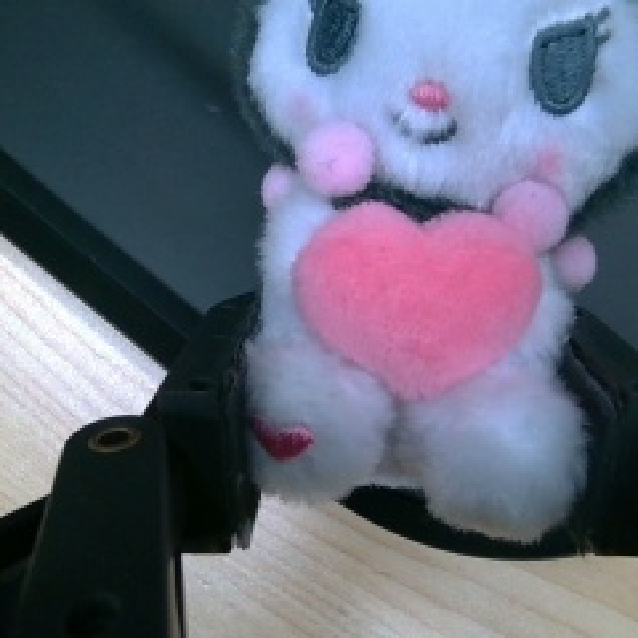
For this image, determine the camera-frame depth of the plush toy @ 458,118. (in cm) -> 6.3 centimeters
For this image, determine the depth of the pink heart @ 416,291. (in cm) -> 6.4 centimeters
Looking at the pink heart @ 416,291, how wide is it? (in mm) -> 25 millimeters
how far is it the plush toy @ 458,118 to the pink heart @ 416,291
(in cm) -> 1.9 centimeters
